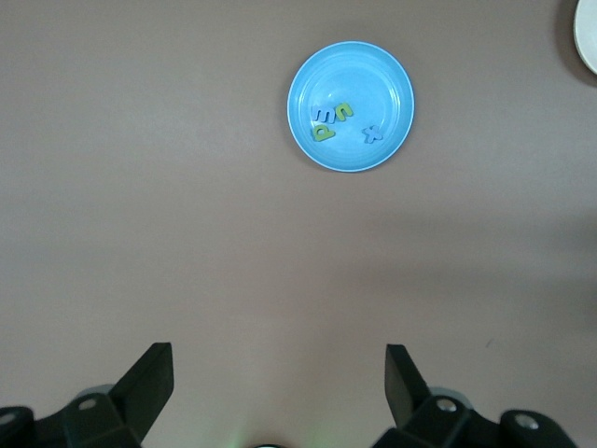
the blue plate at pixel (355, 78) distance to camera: 0.580 m.
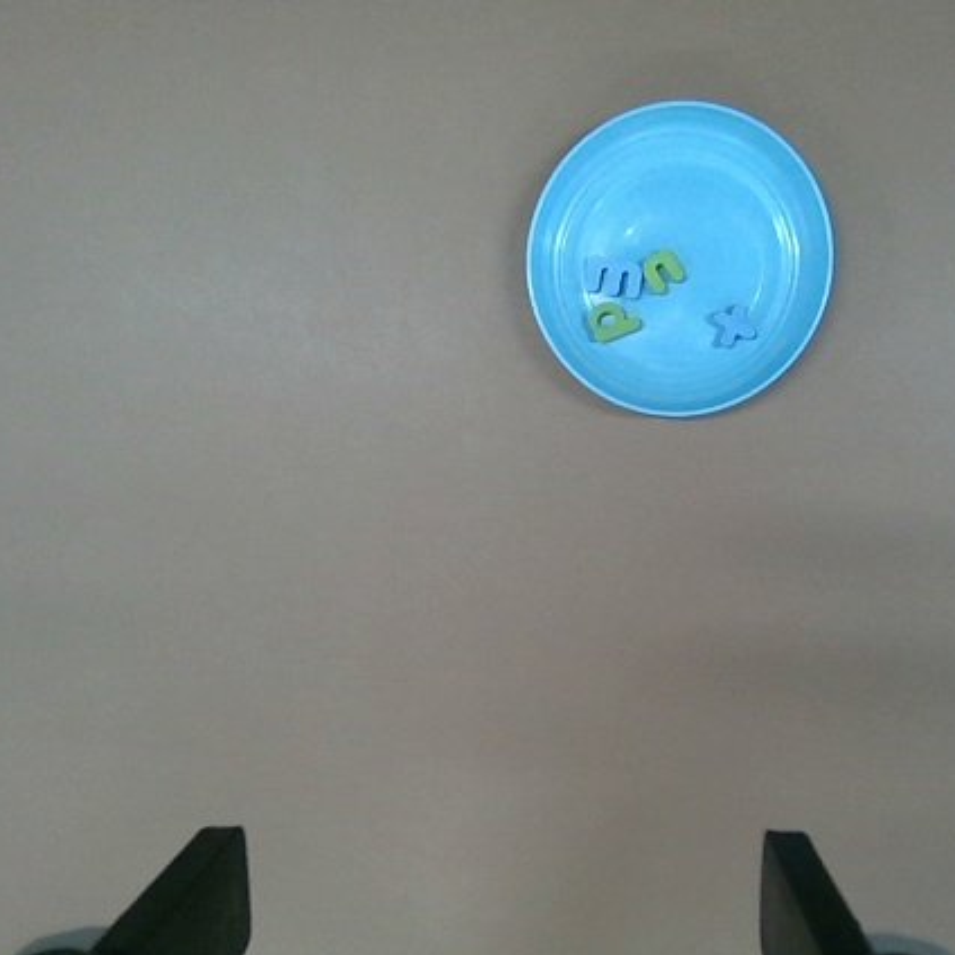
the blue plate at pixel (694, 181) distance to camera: 0.577 m.
